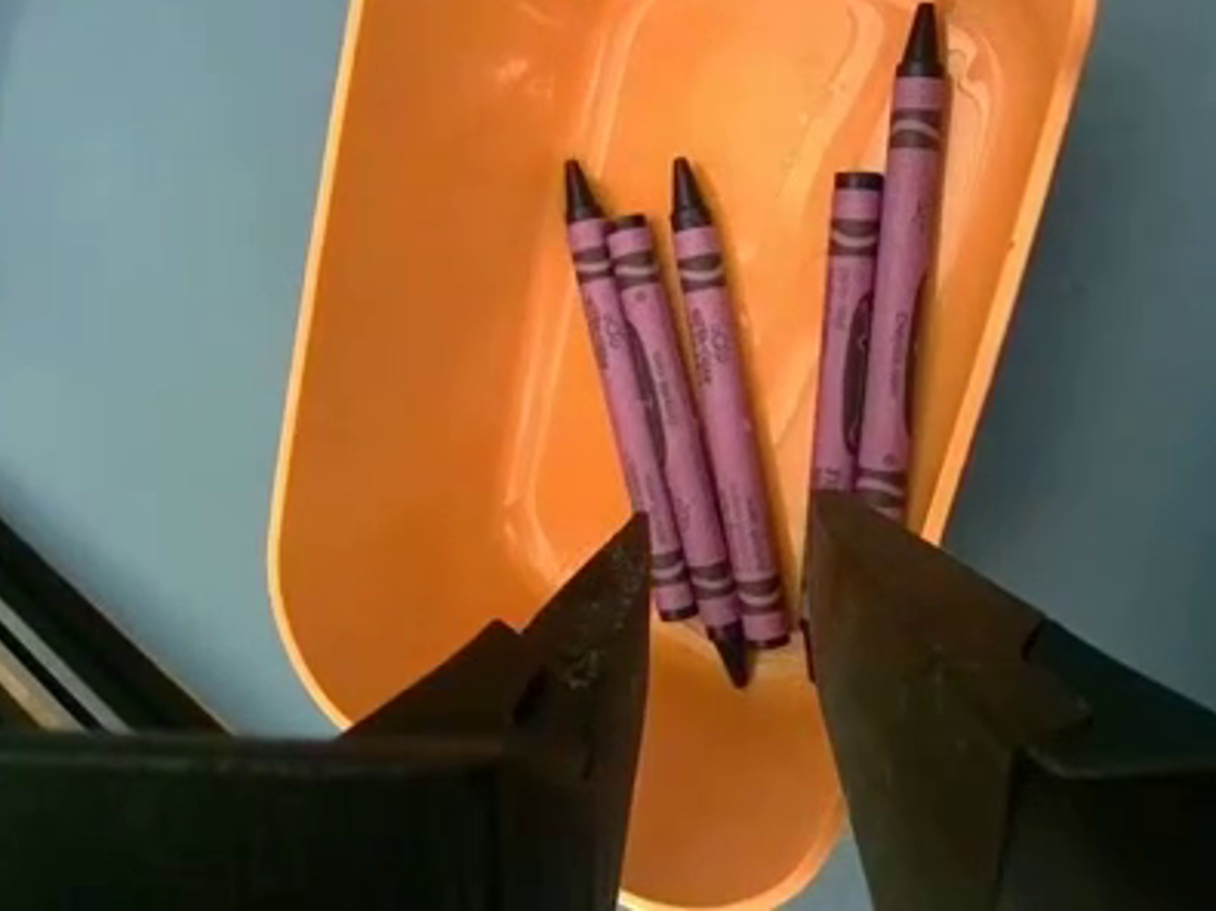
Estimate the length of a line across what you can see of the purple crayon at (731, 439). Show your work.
Actual span ≈ 9.2 cm
Opposite edges: (682, 157), (768, 648)
Span in pixels = sqrt((768 - 682)^2 + (648 - 157)^2) = 498 px
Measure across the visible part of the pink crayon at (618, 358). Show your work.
Actual span ≈ 9.1 cm
Opposite edges: (571, 160), (680, 615)
Span in pixels = sqrt((680 - 571)^2 + (615 - 160)^2) = 468 px
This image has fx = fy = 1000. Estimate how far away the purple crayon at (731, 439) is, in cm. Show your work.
Distance = focal length * actual span / span in pixels = 1000 * 9.2 / 498 = 18.5 cm
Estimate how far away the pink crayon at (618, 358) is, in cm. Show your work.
Distance = focal length * actual span / span in pixels = 1000 * 9.1 / 468 = 19.4 cm
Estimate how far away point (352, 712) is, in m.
0.168
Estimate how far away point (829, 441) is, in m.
0.174
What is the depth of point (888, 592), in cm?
8.1
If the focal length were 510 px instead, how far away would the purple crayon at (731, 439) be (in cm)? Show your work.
Distance = focal length * actual span / span in pixels = 510 * 9.2 / 498 = 9.4 cm
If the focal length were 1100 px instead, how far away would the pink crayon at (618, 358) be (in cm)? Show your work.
Distance = focal length * actual span / span in pixels = 1100 * 9.1 / 468 = 21.4 cm
